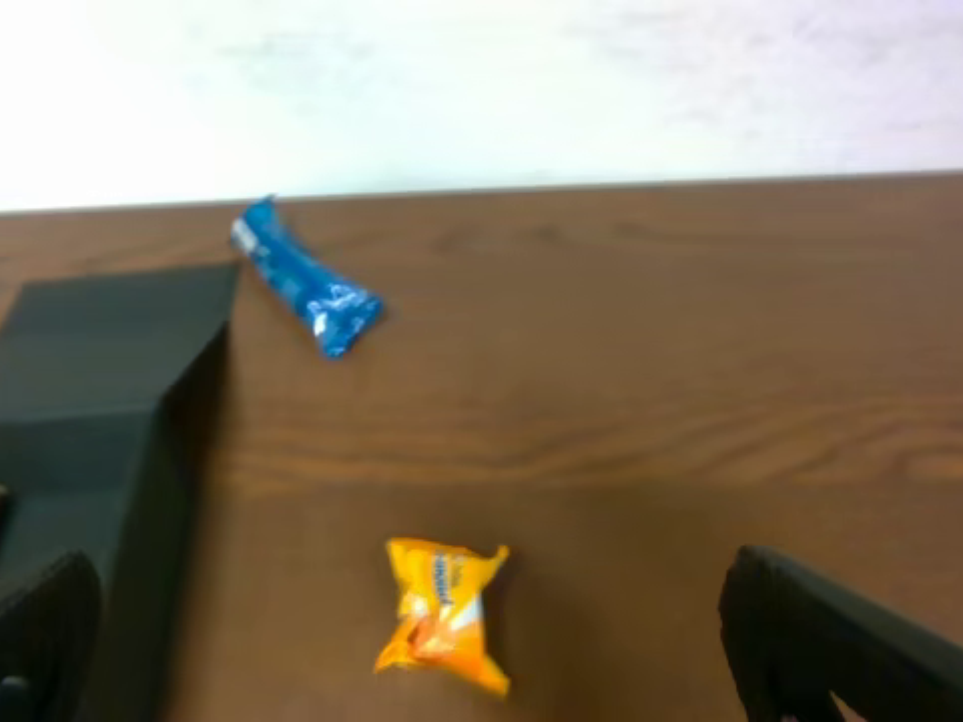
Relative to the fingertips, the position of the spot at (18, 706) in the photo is lower.
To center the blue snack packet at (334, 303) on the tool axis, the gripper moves 5.3 cm left and 9.4 cm down.
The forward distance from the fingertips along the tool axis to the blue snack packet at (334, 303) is 38.7 cm.
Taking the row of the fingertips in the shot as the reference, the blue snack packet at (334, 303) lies above it.
